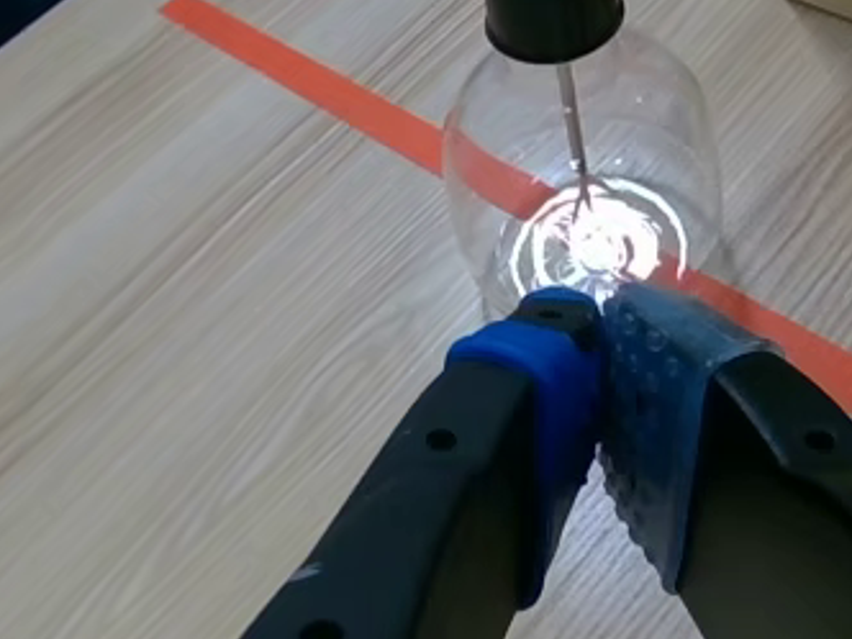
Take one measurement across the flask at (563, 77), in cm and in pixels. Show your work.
Real size: about 6.9 cm
Opposite edges: (460, 94), (678, 60)
Apparent size = sqrt((678 - 460)^2 + (94 - 60)^2) = 221 px
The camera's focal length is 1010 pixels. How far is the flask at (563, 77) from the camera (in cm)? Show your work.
Depth = focal length * real size / apparent size = 1010 * 6.9 / 221 = 31.5 cm
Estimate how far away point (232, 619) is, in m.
0.33
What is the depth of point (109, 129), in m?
0.48
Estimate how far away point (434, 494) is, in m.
0.08
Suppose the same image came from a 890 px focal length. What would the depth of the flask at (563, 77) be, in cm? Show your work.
Depth = focal length * real size / apparent size = 890 * 6.9 / 221 = 27.8 cm
